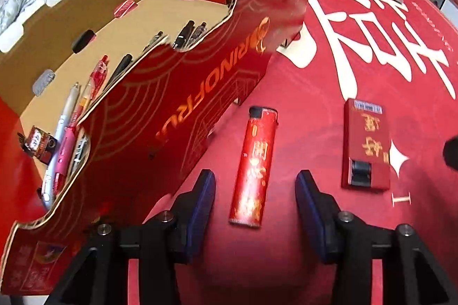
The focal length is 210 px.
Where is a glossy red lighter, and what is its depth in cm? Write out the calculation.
Location: (254, 166)
Endpoints: (239, 163), (270, 169)
Size in the image = √((270 - 239)² + (169 - 163)²) = 32 px
Physical size ≈ 1.9 cm
Distance = focal length × physical size / size in the image = 210 × 1.9 / 32 = 12.5 cm
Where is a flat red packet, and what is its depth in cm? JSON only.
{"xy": [366, 144], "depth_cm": 12.9}
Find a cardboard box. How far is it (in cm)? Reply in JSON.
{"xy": [190, 114], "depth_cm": 9.9}
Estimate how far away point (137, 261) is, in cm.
9.7
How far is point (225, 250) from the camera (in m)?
0.10
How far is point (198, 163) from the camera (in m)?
0.13
